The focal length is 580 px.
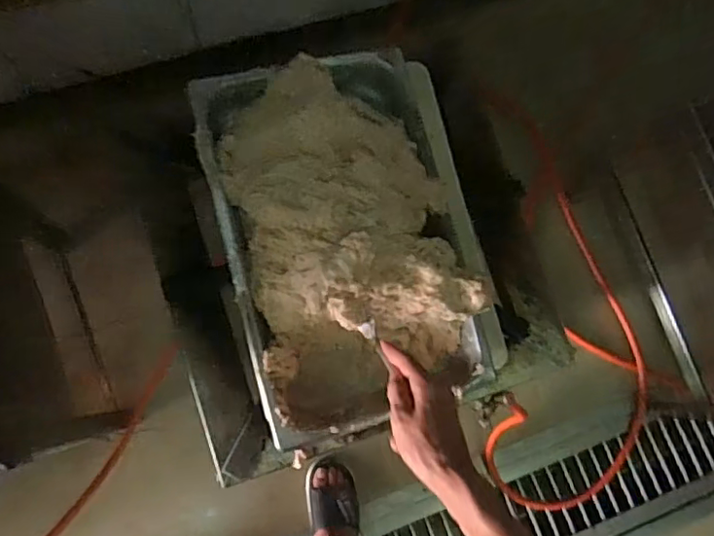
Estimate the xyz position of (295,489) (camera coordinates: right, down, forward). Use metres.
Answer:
(-0.152, 0.545, 1.383)

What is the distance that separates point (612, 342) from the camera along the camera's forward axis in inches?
66.86

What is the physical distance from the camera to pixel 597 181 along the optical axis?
1625mm

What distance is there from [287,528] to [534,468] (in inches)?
26.09

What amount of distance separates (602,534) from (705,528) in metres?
0.24

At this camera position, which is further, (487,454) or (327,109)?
(487,454)

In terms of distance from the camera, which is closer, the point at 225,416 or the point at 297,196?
the point at 297,196

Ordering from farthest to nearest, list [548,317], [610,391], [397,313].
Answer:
1. [610,391]
2. [548,317]
3. [397,313]

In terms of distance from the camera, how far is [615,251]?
5.431 feet

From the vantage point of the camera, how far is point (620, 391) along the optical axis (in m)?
1.57

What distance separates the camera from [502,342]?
93.5 centimetres

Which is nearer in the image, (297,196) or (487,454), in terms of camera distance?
(297,196)

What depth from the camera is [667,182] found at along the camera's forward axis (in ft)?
4.71

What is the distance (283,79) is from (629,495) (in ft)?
4.58

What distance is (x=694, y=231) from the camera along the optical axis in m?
1.40

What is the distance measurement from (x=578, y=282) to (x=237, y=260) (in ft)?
4.22

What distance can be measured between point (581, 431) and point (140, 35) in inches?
57.56

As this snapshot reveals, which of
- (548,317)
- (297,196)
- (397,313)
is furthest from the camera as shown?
(548,317)

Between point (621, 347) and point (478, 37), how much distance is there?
3.178 ft

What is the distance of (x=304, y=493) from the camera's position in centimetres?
137.9

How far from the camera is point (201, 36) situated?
1339mm

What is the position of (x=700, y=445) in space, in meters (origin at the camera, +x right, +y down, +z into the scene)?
(0.948, 0.492, 1.621)

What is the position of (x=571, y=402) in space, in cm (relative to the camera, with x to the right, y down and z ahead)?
(56.5, 35.7, 153.7)
